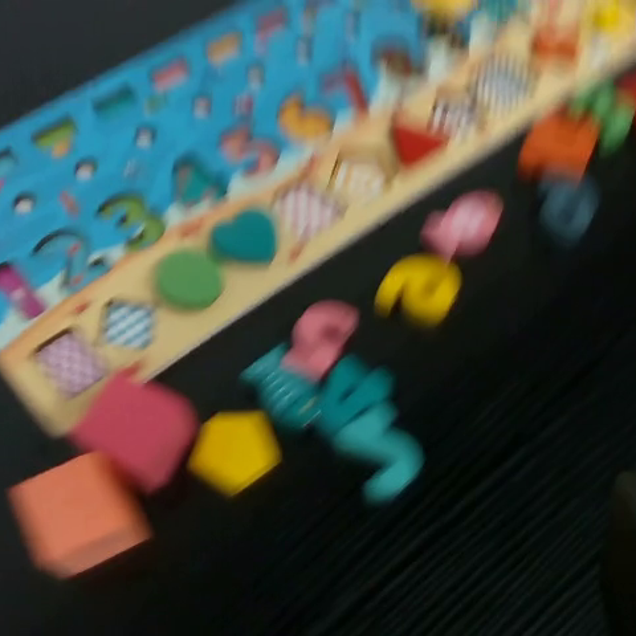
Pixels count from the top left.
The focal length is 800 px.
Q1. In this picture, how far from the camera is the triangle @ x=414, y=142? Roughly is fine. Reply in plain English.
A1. Measured from the camera, the triangle @ x=414, y=142 is 18 inches away.

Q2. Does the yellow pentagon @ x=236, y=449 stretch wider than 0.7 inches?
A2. yes

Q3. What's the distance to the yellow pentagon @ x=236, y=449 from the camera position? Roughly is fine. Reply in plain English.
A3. From the lens, the yellow pentagon @ x=236, y=449 is about 14 inches away.

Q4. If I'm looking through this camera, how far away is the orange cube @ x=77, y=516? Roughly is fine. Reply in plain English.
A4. The range from the camera to the orange cube @ x=77, y=516 is 13 inches.

